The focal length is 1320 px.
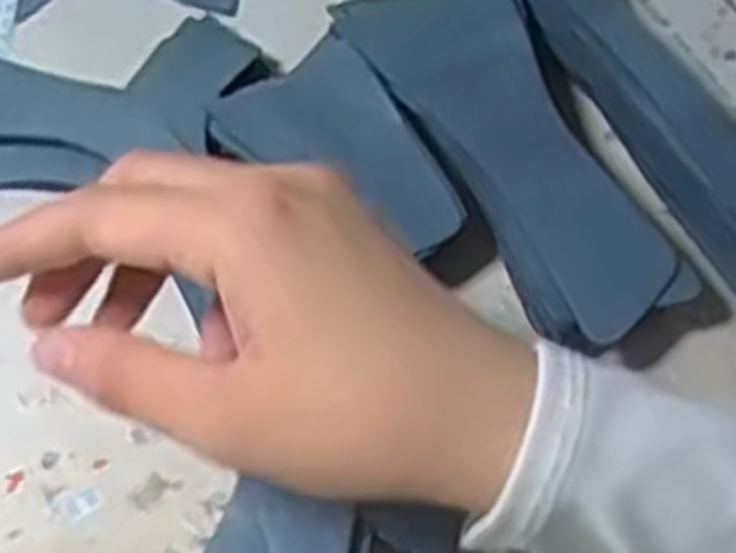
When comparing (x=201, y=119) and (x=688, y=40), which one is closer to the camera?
(x=201, y=119)

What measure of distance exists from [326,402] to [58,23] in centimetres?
28.7

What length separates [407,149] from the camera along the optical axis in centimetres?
44.4

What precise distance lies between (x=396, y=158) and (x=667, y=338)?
10.8 centimetres

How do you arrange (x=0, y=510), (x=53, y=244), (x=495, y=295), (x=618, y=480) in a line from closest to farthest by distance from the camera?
(x=618, y=480) → (x=53, y=244) → (x=0, y=510) → (x=495, y=295)

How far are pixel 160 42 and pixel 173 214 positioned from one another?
22.8cm

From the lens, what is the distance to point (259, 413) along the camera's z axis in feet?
0.956

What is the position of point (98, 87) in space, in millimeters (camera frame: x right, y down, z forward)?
(-96, -67, 482)

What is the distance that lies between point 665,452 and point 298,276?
88 millimetres

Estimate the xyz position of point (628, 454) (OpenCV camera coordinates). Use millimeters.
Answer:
(56, 38, 279)

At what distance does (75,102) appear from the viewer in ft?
1.565

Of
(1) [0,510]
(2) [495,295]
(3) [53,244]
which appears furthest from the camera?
(2) [495,295]

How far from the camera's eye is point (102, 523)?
39.1 centimetres

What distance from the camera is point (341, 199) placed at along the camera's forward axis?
0.301 metres

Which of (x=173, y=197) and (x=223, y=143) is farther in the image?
(x=223, y=143)

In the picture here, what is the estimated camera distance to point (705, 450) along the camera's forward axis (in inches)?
11.11

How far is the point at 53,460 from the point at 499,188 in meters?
0.164

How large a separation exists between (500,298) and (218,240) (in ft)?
0.558

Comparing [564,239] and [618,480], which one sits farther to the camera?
[564,239]

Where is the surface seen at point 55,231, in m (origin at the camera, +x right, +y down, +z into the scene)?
(-0.071, -0.010, 0.307)

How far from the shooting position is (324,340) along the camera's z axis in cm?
28.5

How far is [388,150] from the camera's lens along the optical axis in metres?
0.441

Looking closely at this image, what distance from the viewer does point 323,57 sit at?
1.530ft
